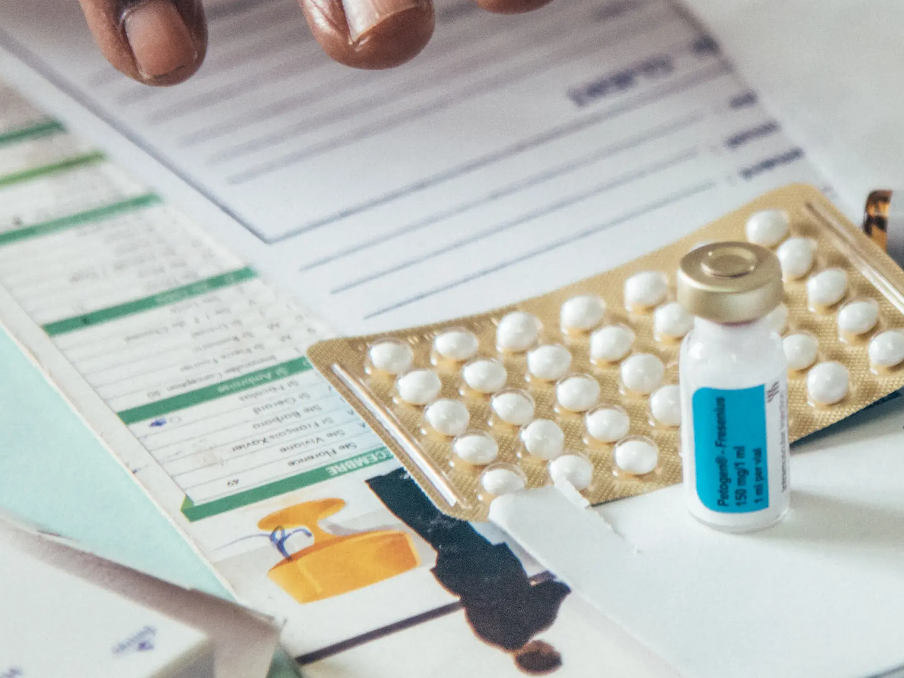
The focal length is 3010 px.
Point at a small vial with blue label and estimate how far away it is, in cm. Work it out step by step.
Location: (734, 387)
Edge pixels: (727, 244), (739, 532)
Apparent size = √((739 - 727)² + (532 - 244)²) = 288 px
Real size ≈ 3.7 cm
Distance from the camera = focal length × real size / apparent size = 3010 × 3.7 / 288 = 38.7 cm
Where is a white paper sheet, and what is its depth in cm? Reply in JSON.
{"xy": [677, 144], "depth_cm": 47.0}
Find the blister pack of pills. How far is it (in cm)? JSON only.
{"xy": [621, 362], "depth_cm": 42.0}
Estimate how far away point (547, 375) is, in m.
0.42
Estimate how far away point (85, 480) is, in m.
0.42
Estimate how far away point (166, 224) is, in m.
0.46
